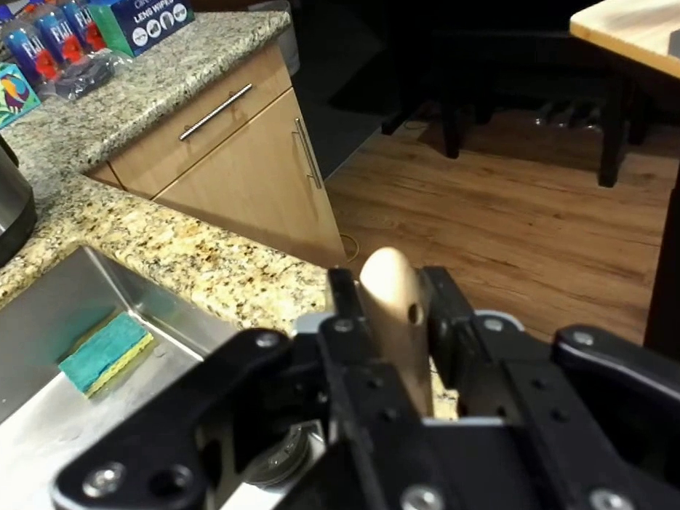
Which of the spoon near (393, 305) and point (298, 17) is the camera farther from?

Point (298, 17).

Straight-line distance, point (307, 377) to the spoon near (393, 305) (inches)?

~1.6 in.

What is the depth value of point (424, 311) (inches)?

~6.2 in.

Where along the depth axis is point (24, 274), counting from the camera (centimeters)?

~63.2 cm.

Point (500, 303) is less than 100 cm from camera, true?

Nope.

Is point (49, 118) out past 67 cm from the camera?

Yep.

